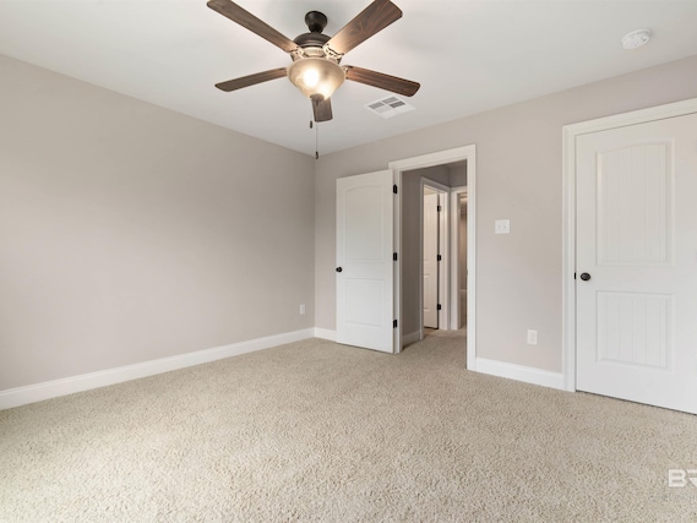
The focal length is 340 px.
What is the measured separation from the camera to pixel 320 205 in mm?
4473

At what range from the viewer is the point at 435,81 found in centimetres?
258

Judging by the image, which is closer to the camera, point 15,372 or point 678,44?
point 678,44

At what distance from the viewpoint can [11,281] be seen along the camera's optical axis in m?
2.40

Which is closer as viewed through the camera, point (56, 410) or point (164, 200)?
point (56, 410)

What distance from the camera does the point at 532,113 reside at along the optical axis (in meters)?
2.81

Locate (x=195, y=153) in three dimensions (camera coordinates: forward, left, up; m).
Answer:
(3.33, 1.49, 1.05)

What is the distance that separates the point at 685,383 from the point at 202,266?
397cm

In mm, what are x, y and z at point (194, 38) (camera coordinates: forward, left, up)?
(2128, 956, 1383)

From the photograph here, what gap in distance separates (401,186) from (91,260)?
116 inches

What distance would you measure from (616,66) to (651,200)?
0.97 meters

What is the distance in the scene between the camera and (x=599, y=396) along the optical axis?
98.0 inches

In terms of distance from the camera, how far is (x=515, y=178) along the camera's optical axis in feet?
9.54

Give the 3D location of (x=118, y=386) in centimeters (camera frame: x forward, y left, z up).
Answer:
(278, 185, -101)

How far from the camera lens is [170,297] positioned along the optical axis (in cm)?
320

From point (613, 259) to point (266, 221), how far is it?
3310 mm

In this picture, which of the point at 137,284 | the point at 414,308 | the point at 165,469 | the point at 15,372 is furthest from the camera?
the point at 414,308

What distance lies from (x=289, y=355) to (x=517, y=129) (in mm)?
3089

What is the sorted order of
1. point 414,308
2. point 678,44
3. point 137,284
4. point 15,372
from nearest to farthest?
point 678,44, point 15,372, point 137,284, point 414,308

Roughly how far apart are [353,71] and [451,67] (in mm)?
886

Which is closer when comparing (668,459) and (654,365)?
(668,459)

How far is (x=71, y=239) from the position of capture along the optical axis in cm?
265

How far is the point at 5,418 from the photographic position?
2243mm
